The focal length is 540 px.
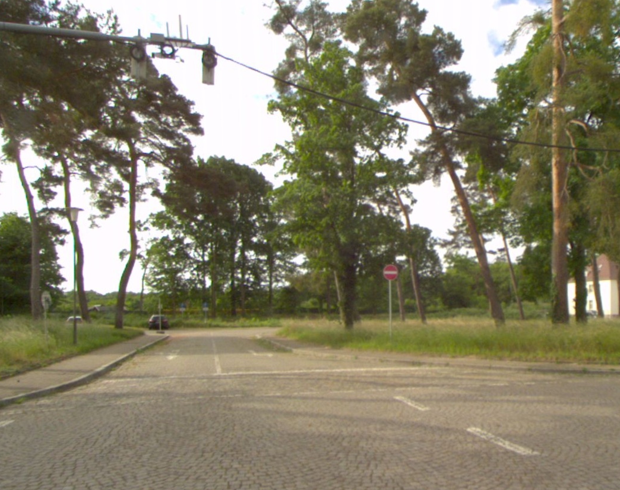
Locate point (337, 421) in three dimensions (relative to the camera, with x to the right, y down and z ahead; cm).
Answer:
(48, 273, 813)

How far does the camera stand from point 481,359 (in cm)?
1649

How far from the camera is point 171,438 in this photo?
7.42 m

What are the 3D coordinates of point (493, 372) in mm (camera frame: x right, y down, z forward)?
(5373, 3671, 14645)

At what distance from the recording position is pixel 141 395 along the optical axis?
12.0 m

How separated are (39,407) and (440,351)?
1248 cm

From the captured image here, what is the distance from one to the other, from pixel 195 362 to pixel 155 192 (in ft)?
78.7

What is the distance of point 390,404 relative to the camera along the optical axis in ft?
31.3

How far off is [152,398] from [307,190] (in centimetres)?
1304

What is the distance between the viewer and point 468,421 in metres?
7.79

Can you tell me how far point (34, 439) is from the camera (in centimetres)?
794

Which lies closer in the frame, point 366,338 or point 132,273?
point 366,338

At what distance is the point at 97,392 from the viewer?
13.0 metres

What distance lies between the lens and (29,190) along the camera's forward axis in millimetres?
30289

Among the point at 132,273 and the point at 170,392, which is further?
the point at 132,273

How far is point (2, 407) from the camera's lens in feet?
35.5

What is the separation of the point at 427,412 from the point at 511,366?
7746mm

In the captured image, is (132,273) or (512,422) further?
(132,273)

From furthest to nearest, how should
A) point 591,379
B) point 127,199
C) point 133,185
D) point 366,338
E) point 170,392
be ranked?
point 127,199, point 133,185, point 366,338, point 591,379, point 170,392

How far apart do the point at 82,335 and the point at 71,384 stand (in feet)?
37.3

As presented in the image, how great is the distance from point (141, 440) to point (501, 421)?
5.11m

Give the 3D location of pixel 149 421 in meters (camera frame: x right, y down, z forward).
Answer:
(-2.38, 2.75, 8.68)

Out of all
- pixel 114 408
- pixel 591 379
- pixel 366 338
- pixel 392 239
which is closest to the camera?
pixel 114 408
